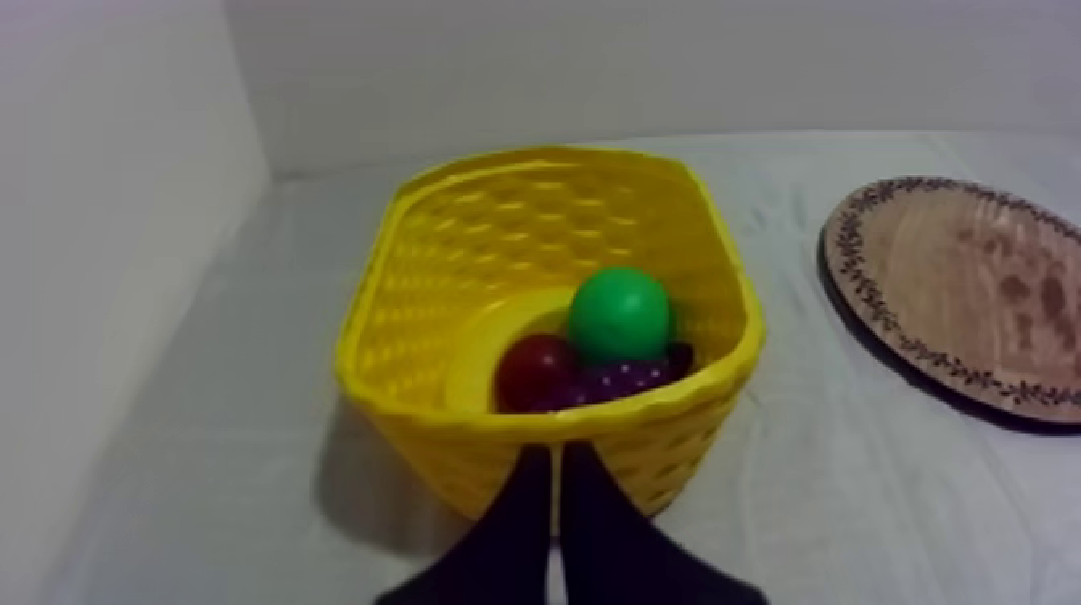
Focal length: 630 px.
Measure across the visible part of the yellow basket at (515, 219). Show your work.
True size ≈ 18.8 cm
Opposite edges: (340, 337), (762, 325)
Size in the image = √((762 − 340)² + (337 − 325)²) = 422 px
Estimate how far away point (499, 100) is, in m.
0.627
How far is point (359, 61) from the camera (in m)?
0.601
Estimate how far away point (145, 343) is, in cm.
43.7
